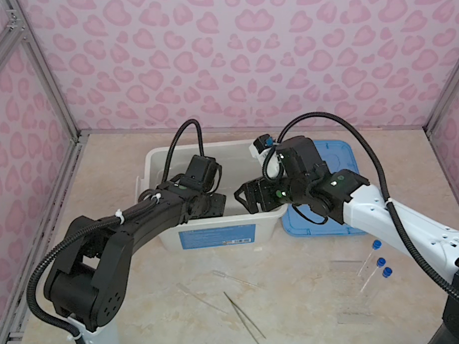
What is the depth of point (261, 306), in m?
0.870
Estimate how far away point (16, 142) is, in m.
0.966
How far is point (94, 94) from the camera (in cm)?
115.6
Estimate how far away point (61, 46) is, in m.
1.027
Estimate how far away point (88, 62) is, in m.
1.071
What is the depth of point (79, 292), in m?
0.490
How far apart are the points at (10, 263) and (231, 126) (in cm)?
74.4
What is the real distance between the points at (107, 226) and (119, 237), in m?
0.036
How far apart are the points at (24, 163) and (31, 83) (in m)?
0.225
